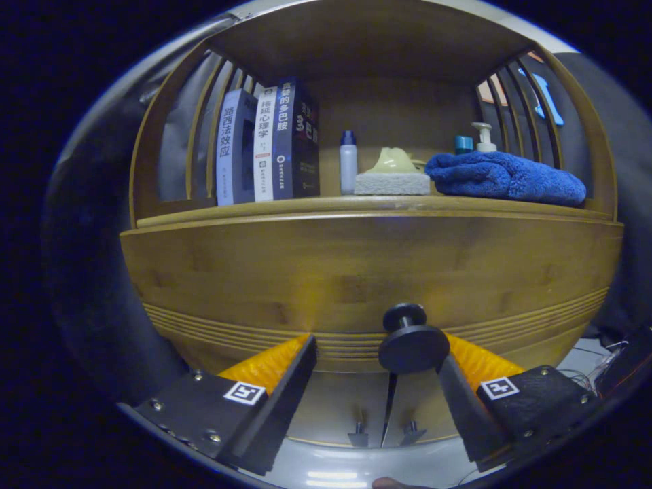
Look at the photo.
Range to the spot at (443,210)? about 0.117 m
Looking at this photo, what's the depth of the folded blue towel near (505,178)? about 0.135 m
What depth does the camera see the pale sponge-like block near (392,183) at? about 0.177 m
Give me the depth of the spot at (307,243). about 0.131 m
Say how much deeper the small white bottle near (348,161) sits than the wooden drawer near (367,272). about 0.232 m
what is distance of the pump bottle near (483,138) to the camera about 0.314 m
